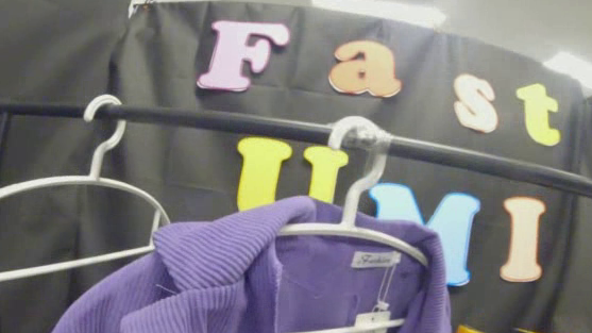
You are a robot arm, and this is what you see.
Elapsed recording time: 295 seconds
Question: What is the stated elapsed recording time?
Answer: The elapsed recording time is 295 seconds.

Question: Measure how far the surface at 425,61 and the surface at 497,244 are from each other. Report lengths in cm. Use a full sentence.
Answer: Taking depth into account, the surface at 425,61 and the surface at 497,244 are 75.2 centimeters apart.

Question: Straight-line distance, the surface at 390,43 to the black clothes rail at 293,129, in cm? Use a full sentence.
Answer: Taking depth into account, the surface at 390,43 and the black clothes rail at 293,129 are 106.2 centimeters apart.

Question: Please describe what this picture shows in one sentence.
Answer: A purple ribbed garment hangs on a white hanger from a black rail, beside another white hanger, in front of a dark backdrop with colourful letters.

Question: The black clothes rail at 293,129 is how far from the camera, in cm? Use a full sentence.
Answer: The distance between the lens and the black clothes rail at 293,129 is 28.9 centimeters.

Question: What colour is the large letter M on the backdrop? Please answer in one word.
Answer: Blue

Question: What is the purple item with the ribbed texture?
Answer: A corduroy-like garment

